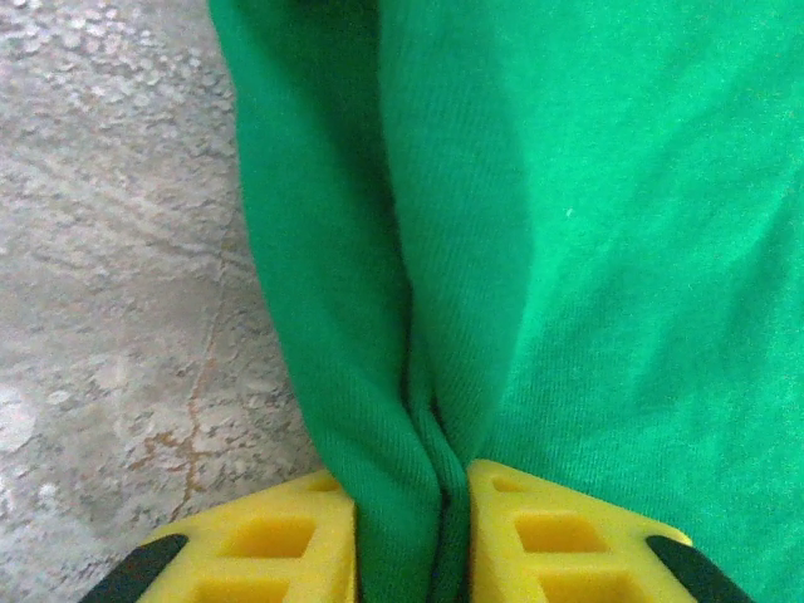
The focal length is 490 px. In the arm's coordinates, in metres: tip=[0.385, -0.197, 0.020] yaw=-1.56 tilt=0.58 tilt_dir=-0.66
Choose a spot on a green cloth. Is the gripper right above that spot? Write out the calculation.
Green cloth: at (525, 210)
Spot straight below the gripper: (415, 487)
Gap right in the image ≈ 0.016 m
Gap up in the image ≈ 0.052 m
Image right, in the arm's axes = (cos(yaw), sin(yaw)) = (cos(-1.56), sin(-1.56)) = (0.011, -1.000)
Image up, in the arm's axes = (-sin(yaw), cos(yaw)) = (1.000, 0.011)
Move = gap right · image right + gap up · image up = 0.016 · (0.011, -1.000) + 0.052 · (1.000, 0.011) = (0.052, -0.015) m
Target = tip + move = (0.385, -0.197) + (0.052, -0.015) = (0.437, -0.212) m
Distance to move = √(0.052² + (-0.015)²) = 0.054 m
Lined up (within 0.02 m)? 0.054 ≥ 0.02, so no
